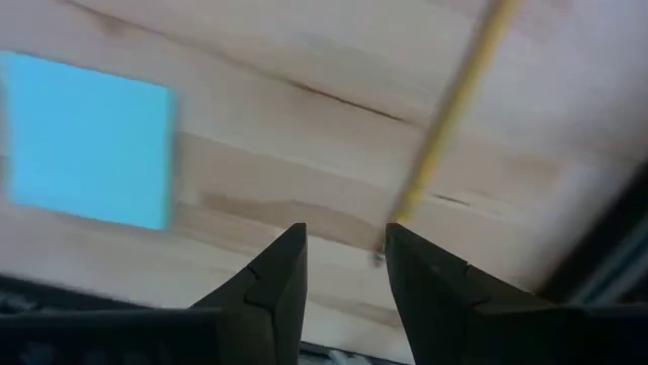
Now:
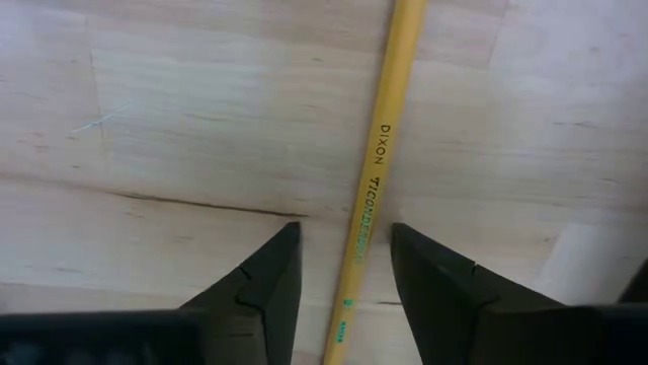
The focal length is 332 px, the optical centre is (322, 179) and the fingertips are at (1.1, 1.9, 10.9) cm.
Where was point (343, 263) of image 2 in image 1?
[420, 160]
